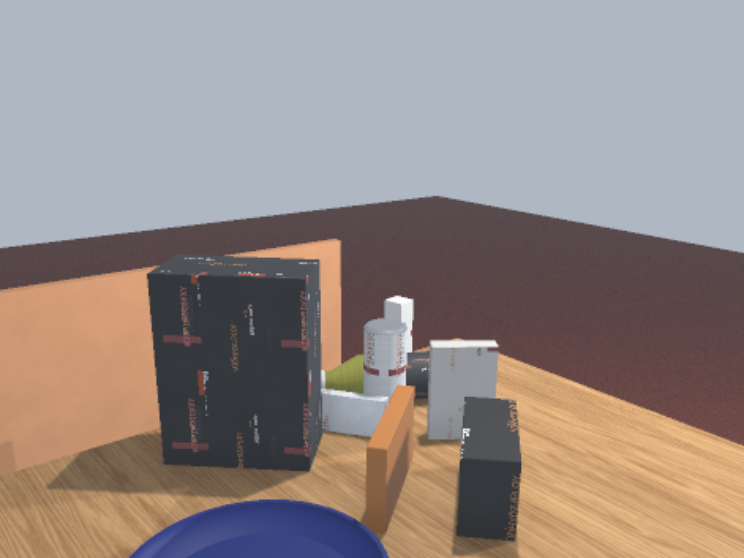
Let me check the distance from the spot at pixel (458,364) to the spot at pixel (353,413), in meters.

0.144 m

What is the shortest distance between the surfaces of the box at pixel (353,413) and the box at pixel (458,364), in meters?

0.050 m

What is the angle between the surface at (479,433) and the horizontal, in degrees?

0°

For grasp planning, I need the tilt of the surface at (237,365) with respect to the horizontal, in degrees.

90°

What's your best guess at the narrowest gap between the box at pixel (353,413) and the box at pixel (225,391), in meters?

0.014 m

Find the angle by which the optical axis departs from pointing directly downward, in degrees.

75°

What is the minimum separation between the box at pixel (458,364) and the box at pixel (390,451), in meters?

0.051 m

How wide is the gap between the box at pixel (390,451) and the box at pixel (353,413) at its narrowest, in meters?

0.045 m

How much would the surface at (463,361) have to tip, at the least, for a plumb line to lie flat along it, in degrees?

0°

